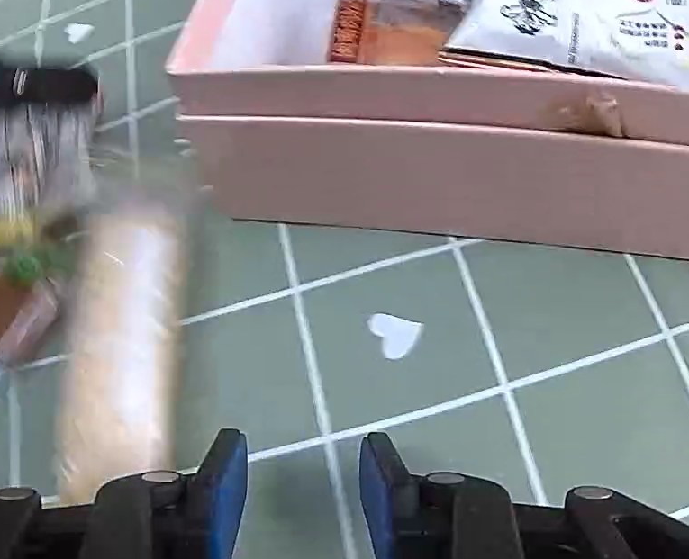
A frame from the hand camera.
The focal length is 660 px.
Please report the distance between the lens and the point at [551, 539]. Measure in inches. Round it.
approx. 3 in
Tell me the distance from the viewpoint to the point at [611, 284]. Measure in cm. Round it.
approx. 19 cm
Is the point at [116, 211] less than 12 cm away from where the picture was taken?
no
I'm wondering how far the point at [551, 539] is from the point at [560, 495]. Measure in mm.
approx. 88 mm
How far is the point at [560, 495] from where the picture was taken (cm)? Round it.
approx. 16 cm
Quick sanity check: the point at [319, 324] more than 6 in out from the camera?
yes
